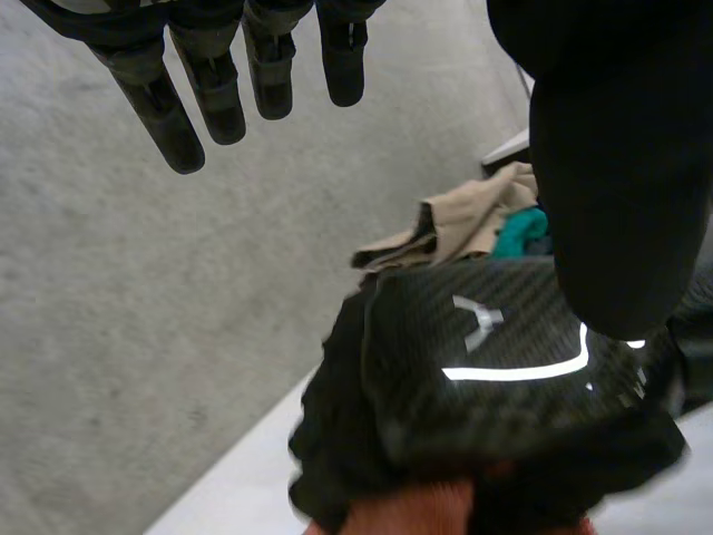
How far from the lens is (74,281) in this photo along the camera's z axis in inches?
21.85

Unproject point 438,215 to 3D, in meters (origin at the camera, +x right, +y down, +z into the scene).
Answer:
(0.092, -0.063, 0.498)

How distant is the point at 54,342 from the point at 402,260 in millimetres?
435

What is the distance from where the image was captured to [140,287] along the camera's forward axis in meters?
0.62

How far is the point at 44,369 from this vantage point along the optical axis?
1.671 ft

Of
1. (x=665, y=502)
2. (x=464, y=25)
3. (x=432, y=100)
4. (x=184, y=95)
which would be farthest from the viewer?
(x=464, y=25)

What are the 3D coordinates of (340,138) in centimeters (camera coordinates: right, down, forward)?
(-4.2, -32.0, 105.6)

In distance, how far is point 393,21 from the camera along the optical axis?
1.42 m

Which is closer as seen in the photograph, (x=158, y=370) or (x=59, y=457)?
(x=59, y=457)

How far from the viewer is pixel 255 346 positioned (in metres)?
0.74

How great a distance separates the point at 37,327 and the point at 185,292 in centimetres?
19.4

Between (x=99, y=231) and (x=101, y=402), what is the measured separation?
8.97 inches

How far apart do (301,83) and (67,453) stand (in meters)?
0.83

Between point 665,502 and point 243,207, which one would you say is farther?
point 243,207

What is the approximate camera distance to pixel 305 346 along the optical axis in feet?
2.69

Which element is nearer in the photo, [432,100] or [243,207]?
[243,207]

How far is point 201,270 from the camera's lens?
695 mm

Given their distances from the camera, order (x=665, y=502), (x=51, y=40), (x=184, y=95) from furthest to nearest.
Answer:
(x=184, y=95)
(x=51, y=40)
(x=665, y=502)

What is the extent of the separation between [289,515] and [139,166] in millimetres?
530

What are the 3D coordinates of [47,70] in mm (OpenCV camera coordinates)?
(-424, -274, 592)

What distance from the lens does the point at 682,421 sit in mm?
323

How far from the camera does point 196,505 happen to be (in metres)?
0.55

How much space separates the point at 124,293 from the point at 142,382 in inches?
4.88
